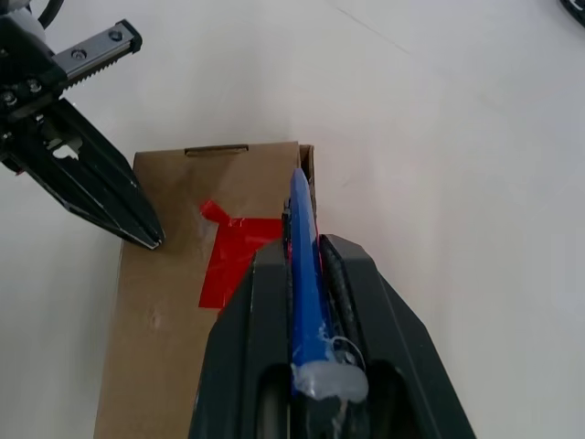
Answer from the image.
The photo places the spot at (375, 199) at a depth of 0.251 metres.
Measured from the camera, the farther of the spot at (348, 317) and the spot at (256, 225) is the spot at (256, 225).
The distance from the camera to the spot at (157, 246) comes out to 0.162 metres.
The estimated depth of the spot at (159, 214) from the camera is 0.173 metres.
